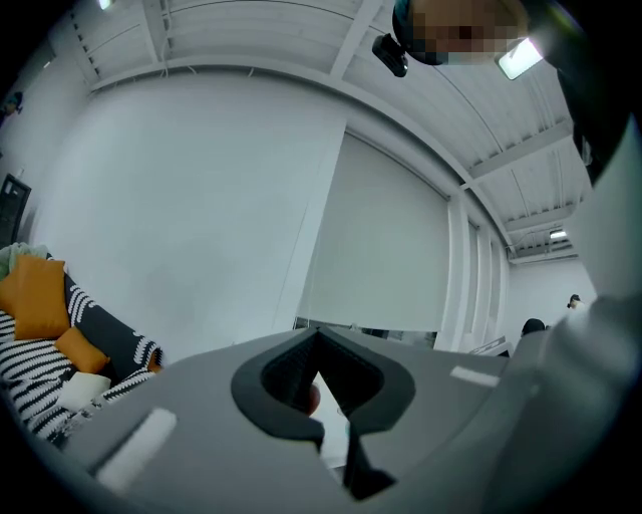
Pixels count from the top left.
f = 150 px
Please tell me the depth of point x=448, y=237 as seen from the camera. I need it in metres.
1.430 m.

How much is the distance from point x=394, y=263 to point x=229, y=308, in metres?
1.112 m.

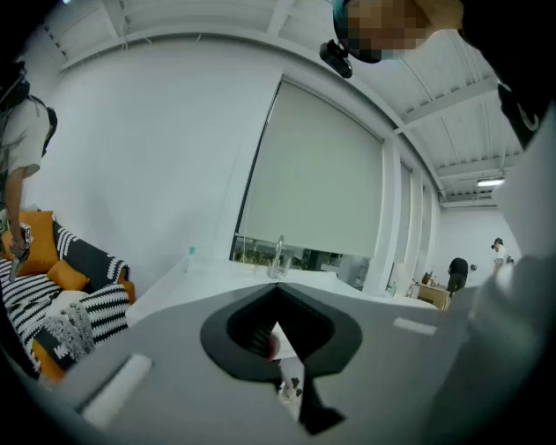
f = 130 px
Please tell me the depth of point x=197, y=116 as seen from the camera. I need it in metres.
0.604 m.

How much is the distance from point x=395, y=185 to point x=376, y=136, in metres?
0.740 m.

